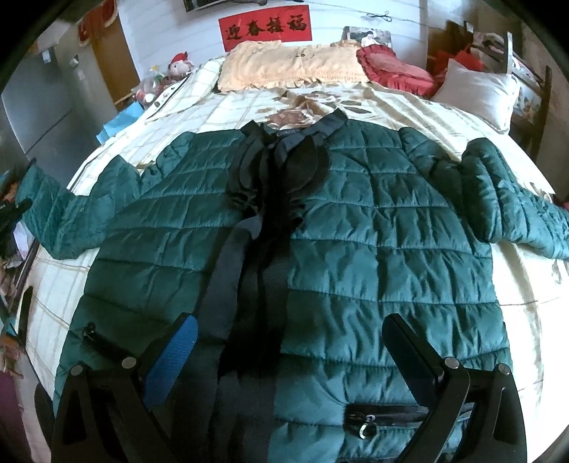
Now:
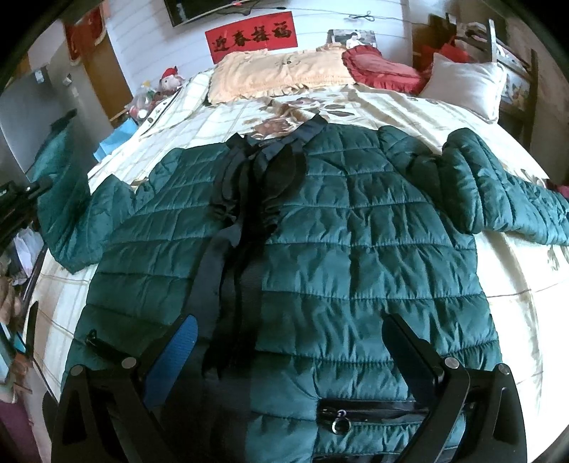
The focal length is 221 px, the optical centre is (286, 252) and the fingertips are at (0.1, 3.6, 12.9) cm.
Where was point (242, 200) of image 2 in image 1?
[264, 189]
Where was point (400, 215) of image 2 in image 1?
[424, 218]
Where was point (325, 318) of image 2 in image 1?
[356, 321]
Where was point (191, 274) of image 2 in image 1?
[207, 267]
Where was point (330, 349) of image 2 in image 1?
[360, 353]
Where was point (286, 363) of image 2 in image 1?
[314, 367]
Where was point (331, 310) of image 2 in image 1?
[361, 313]
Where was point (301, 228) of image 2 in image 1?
[327, 224]
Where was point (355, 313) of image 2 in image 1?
[383, 316]
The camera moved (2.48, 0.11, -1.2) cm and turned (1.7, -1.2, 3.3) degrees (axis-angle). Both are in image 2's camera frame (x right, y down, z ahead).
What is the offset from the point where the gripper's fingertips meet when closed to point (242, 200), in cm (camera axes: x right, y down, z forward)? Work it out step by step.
In image 1: (264, 189)
Lens distortion: small
Corrected for the turn = (264, 189) rotated by (-1.7, 1.2, -3.3) degrees = (265, 197)
Shift in x = 265 - 242 = 23 px
Pixels from centre = 265 - 286 = -21 px
Depth = (focal length * move right - pixels from centre * move ahead) / shift = (221 * 2.48 - (-21) * (-1.2)) / 23 = (548.08 - 25.2) / 23 = 522.88 / 23 = 22.7 cm
Right of the camera ~ -4.6 cm
Down from the camera ~ -5.6 cm
From the fingertips = (right, down, depth) - fingertips = (-4.6, -5.6, 22.7) - (0.1, 3.6, 12.9) = (-4.7, -9.2, 9.8) cm
Between the fingers? no
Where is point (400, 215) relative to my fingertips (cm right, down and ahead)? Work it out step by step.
In image 1: (424, 218)
Lens distortion: too large to triangulate
Depth ~ 19.0 cm
Right of the camera ~ 11.0 cm
Down from the camera ~ -3.6 cm
From the fingertips = (right, down, depth) - fingertips = (11.0, -3.6, 19.0) - (0.1, 3.6, 12.9) = (10.9, -7.2, 6.1) cm
Between the fingers? no
